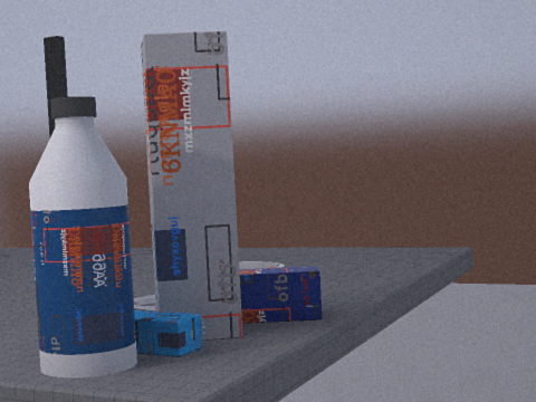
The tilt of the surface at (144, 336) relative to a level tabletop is 90°.
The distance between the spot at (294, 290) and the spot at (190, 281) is 4 inches.
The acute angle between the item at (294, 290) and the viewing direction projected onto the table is 89°.
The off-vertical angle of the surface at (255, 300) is 0°.
